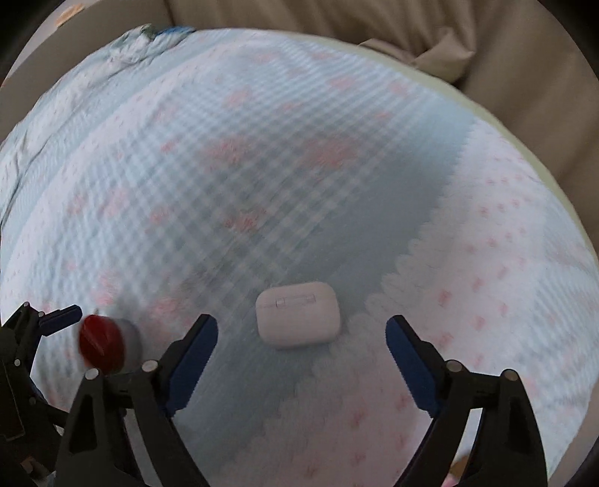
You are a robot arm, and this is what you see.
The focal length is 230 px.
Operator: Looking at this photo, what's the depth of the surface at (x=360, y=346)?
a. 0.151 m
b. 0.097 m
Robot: a
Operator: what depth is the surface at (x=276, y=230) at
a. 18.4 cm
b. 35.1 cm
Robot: a
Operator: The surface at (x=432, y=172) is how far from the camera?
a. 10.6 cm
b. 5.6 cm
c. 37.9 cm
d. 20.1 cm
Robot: d
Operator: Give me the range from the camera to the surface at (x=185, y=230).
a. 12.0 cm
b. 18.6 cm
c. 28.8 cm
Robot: b
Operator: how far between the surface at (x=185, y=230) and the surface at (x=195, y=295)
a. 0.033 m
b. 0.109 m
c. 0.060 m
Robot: c
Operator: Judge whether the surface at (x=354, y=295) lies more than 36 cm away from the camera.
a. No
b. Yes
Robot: a
